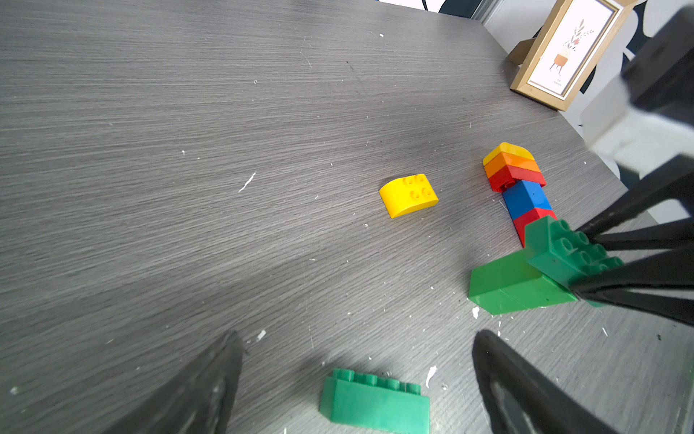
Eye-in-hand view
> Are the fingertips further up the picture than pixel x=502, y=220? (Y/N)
N
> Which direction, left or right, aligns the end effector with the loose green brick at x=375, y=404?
right
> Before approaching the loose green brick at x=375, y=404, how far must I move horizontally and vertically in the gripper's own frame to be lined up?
right: 1.2 centimeters and down: 7.1 centimeters
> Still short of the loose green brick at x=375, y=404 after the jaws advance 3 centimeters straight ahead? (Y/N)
N
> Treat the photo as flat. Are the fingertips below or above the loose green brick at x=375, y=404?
above
